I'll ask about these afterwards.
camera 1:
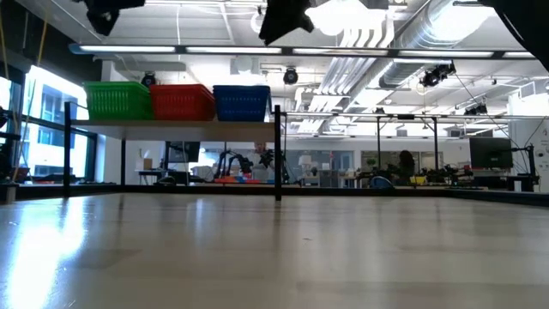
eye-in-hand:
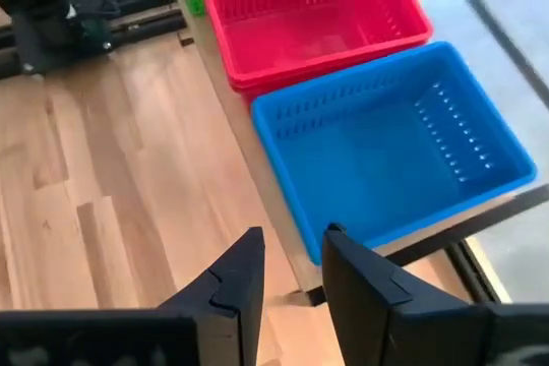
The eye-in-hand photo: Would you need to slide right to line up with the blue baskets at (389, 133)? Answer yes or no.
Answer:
yes
